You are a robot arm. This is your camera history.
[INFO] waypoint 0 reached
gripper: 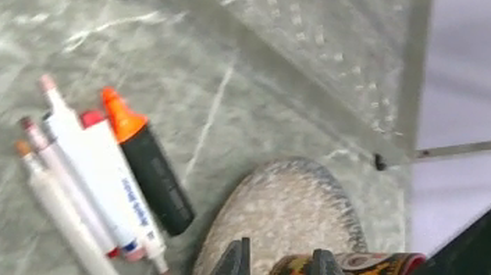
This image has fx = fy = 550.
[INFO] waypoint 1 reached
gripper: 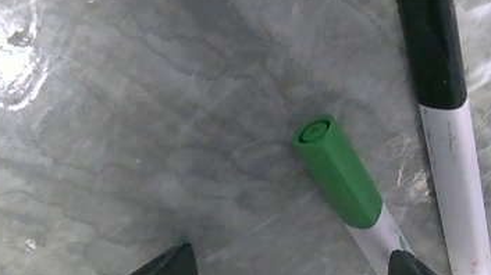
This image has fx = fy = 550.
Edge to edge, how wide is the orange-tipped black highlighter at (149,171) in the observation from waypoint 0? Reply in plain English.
The real width of the orange-tipped black highlighter at (149,171) in the observation from waypoint 0 is roughly 2.0 centimeters.
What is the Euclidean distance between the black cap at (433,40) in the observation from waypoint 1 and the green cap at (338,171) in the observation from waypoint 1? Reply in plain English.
The Euclidean distance from the black cap at (433,40) in the observation from waypoint 1 to the green cap at (338,171) in the observation from waypoint 1 measures 3.8 centimeters.
